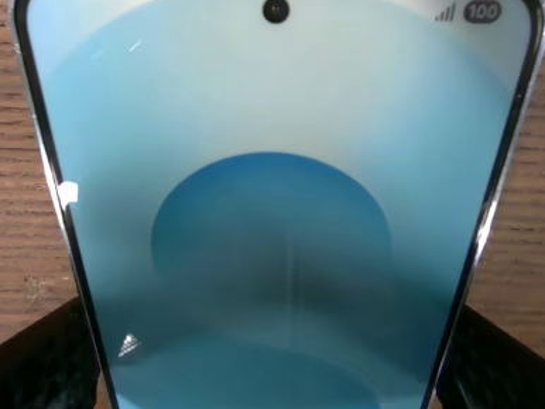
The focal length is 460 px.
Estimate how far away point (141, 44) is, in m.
0.060
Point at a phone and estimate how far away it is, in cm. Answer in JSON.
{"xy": [278, 103], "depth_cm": 6.3}
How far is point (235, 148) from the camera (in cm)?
6.7
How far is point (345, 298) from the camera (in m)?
0.080
